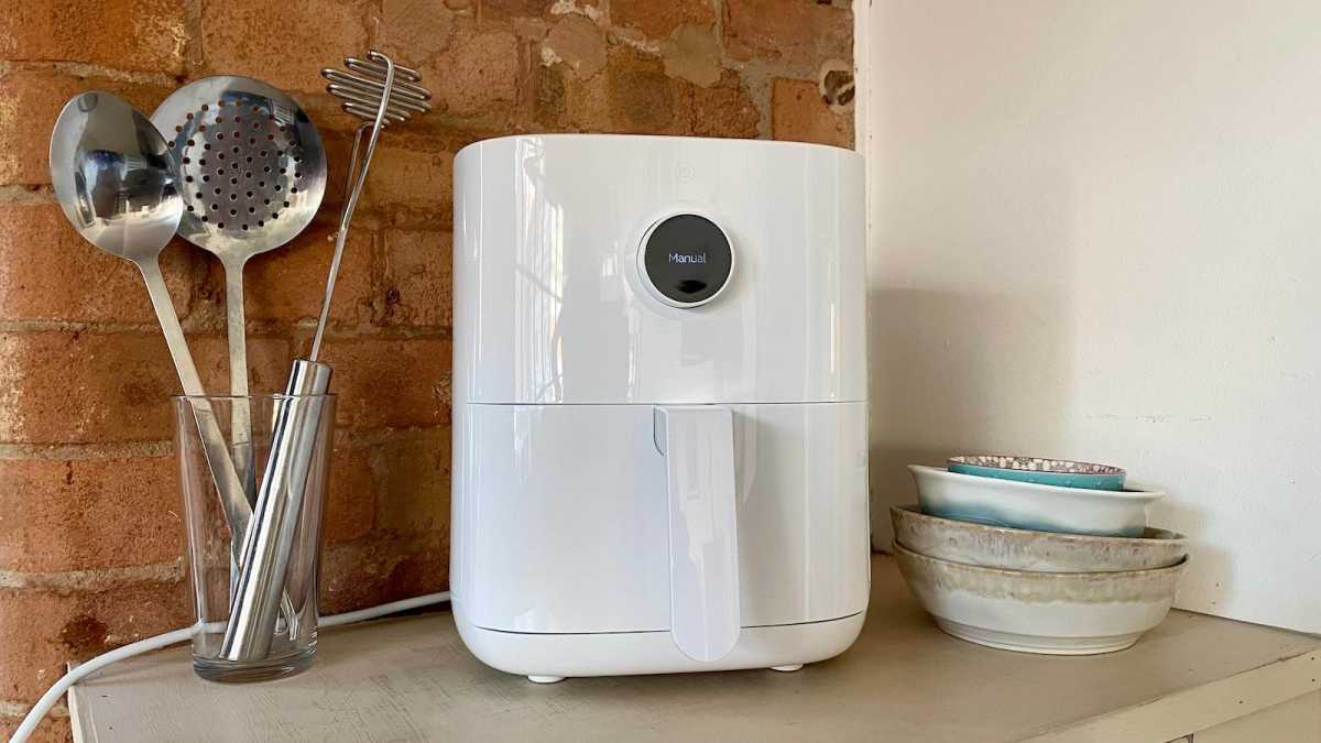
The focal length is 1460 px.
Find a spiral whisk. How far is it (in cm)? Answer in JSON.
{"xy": [378, 111], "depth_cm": 91.9}
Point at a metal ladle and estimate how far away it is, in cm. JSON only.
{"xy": [138, 230], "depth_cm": 85.0}
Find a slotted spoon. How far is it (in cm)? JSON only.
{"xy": [243, 195], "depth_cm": 89.1}
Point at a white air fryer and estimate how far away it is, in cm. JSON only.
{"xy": [656, 405], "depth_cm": 79.8}
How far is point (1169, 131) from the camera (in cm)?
96.8
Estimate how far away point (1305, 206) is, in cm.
90.0
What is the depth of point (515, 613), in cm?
79.7
